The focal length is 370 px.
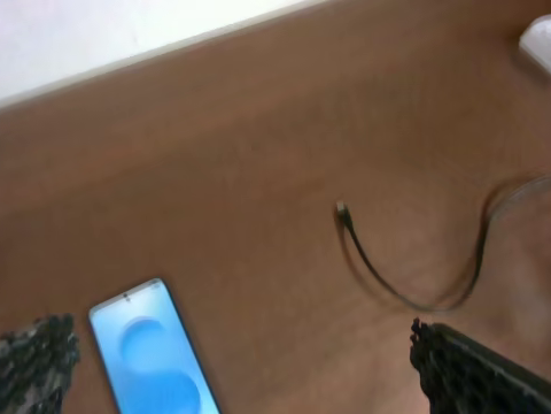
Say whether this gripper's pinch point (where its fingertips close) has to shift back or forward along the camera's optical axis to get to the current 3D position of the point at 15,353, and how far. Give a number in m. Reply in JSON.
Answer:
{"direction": "back", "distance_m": 0.025}

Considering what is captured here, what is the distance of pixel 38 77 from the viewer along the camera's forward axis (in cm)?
42.7

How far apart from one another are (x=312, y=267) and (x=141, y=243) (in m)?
0.175

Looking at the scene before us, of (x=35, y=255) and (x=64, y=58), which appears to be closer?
(x=35, y=255)

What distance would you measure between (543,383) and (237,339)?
0.982 feet

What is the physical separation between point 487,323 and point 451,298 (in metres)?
0.038

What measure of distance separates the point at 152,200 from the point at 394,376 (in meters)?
0.292

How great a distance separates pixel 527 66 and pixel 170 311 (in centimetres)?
57.1

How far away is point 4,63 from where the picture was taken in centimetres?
39.3

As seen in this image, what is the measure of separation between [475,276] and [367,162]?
0.164 metres

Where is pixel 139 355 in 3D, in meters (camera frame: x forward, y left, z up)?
(0.319, 0.120, -0.131)

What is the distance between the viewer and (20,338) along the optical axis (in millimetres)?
74

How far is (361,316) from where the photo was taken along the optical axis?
0.361 m

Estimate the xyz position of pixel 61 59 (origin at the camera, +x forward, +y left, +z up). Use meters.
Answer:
(0.424, 0.254, 0.175)

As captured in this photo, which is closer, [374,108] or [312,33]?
[374,108]

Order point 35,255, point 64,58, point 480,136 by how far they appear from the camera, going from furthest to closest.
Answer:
point 480,136, point 64,58, point 35,255

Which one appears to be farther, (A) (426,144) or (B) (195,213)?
(A) (426,144)

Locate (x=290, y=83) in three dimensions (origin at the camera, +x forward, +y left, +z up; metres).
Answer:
(0.486, -0.019, 0.160)

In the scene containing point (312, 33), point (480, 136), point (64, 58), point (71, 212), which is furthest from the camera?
point (312, 33)

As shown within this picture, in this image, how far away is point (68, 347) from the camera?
8.9 centimetres

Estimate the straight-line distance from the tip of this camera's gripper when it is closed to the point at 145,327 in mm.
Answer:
270

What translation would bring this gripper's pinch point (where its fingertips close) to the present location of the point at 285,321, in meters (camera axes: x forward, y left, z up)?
(0.257, -0.016, -0.074)

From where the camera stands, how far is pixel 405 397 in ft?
1.093

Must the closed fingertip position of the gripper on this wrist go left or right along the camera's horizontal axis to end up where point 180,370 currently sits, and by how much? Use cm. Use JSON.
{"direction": "left", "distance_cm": 7.6}

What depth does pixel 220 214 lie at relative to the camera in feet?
1.295

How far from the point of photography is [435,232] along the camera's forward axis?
409mm

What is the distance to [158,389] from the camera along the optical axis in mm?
311
